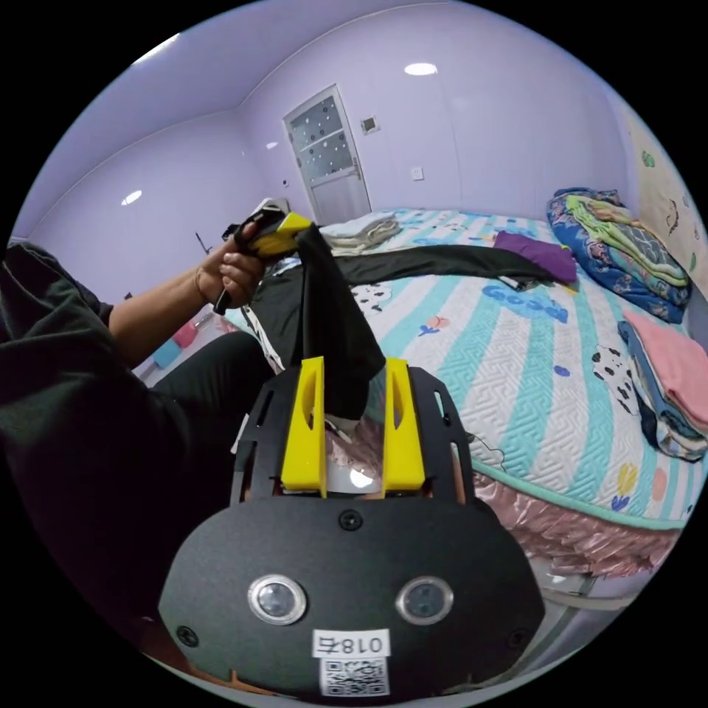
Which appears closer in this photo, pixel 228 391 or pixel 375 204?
pixel 228 391

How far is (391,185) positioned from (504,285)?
1.665 metres

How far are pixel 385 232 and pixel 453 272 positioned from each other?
545 mm

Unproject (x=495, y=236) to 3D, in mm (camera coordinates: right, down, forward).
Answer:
(697, -625, 799)

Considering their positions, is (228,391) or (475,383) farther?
(228,391)

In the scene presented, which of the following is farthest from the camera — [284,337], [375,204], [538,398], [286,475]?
[375,204]

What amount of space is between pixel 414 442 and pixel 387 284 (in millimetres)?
627

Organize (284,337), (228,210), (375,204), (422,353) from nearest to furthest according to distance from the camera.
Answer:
(422,353), (284,337), (375,204), (228,210)

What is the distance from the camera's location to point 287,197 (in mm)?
2271

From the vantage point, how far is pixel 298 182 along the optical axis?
2007 mm

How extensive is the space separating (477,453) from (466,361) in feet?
0.527

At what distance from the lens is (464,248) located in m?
0.615

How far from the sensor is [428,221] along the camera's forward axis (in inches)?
45.12

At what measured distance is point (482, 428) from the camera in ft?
0.883

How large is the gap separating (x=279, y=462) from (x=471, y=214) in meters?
1.757

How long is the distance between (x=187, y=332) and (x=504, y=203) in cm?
349.6

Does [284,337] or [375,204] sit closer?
[284,337]

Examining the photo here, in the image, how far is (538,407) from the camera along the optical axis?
0.248 meters

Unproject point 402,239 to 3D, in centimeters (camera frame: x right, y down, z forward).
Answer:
(22.8, -60.8, 92.9)

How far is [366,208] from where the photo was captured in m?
1.813

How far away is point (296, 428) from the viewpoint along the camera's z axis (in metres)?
0.075

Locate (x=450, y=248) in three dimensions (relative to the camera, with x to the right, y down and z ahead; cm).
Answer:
(33.8, -40.3, 64.6)

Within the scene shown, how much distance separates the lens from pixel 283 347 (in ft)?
1.756
